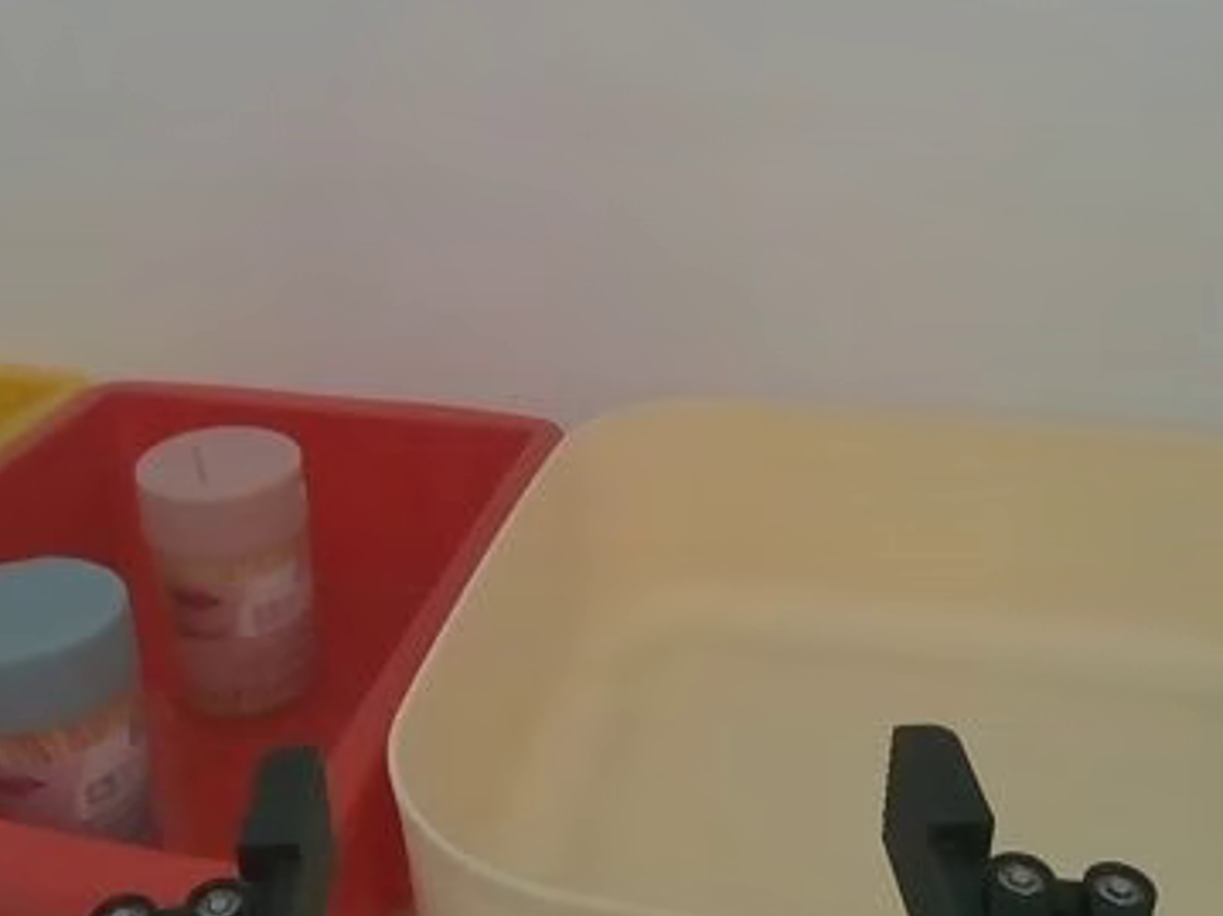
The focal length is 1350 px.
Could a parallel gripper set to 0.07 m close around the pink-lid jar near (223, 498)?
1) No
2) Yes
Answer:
2)
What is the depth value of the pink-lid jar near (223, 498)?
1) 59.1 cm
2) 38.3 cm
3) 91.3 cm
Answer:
2)
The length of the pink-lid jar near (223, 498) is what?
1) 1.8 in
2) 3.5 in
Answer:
2)
